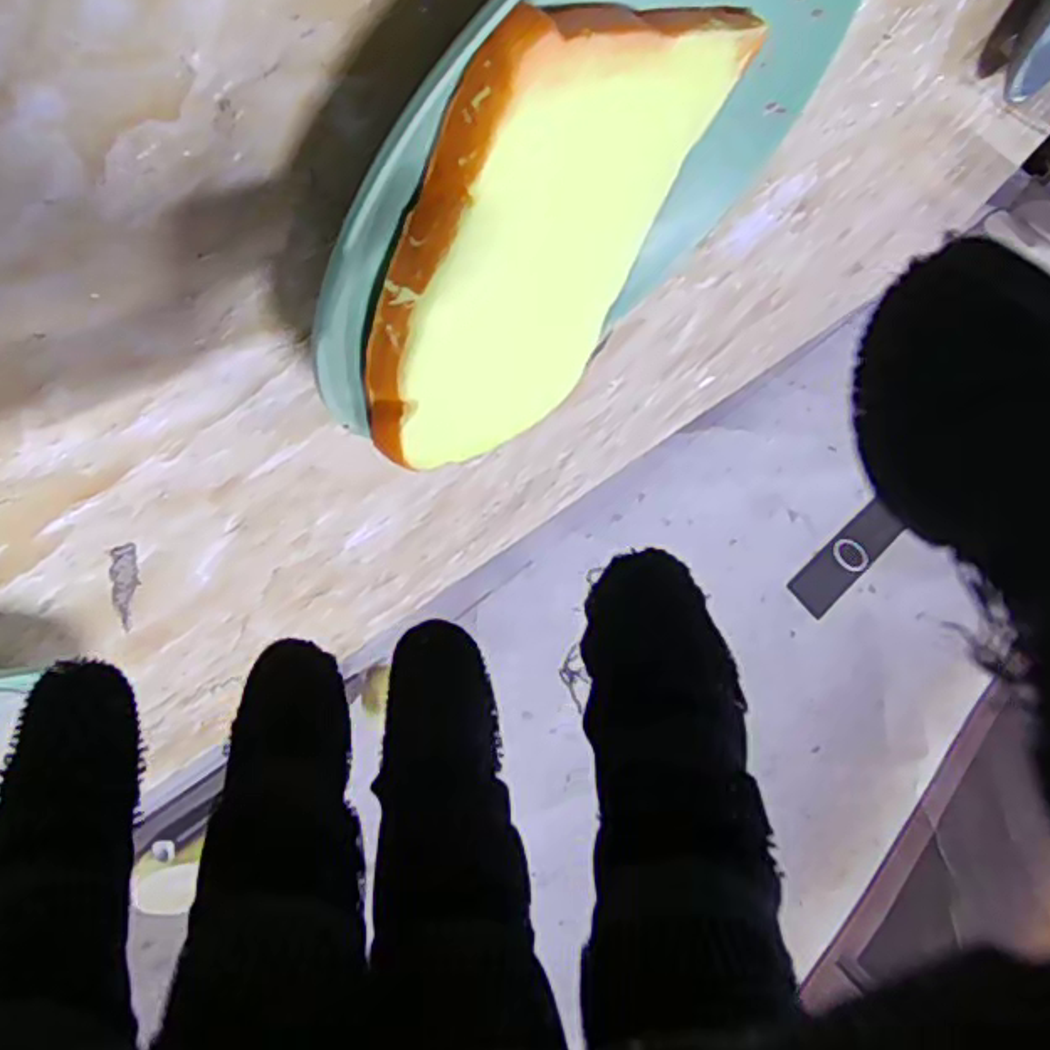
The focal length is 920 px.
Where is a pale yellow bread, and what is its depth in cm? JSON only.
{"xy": [593, 89], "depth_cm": 19.7}
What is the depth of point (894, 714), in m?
0.654
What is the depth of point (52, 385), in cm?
18.2
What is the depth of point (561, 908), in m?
0.533
